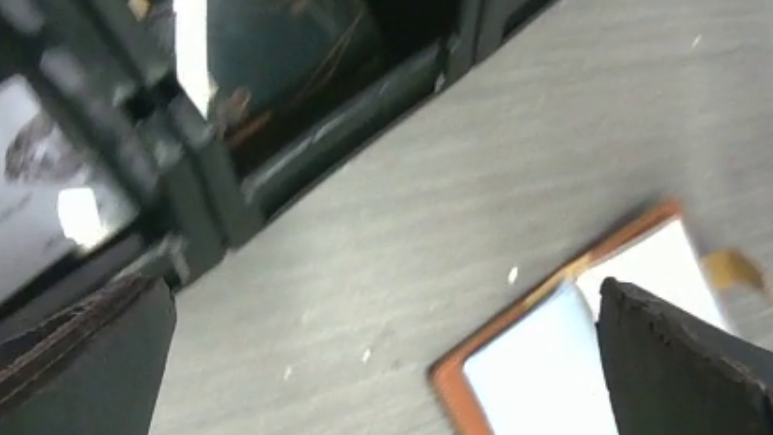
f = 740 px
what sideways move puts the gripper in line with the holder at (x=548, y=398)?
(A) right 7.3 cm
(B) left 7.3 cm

A

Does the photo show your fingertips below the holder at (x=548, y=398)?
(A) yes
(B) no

B

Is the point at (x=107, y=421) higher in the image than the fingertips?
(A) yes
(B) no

B

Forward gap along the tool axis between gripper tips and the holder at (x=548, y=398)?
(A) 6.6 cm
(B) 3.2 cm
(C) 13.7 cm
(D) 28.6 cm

A

